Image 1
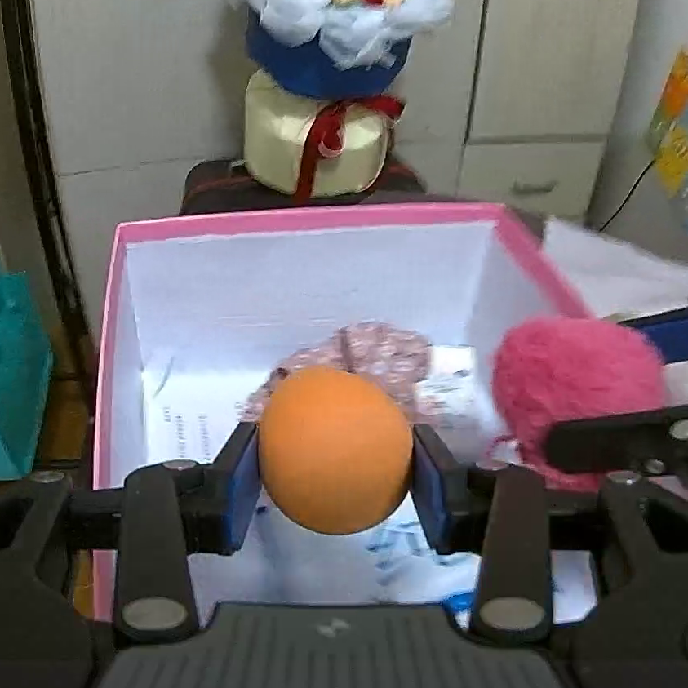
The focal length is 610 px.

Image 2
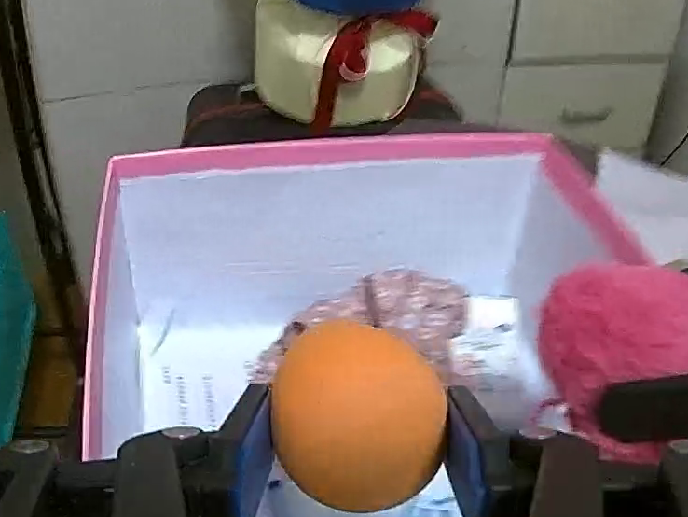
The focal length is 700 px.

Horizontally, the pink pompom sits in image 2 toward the right.
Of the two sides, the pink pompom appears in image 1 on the right.
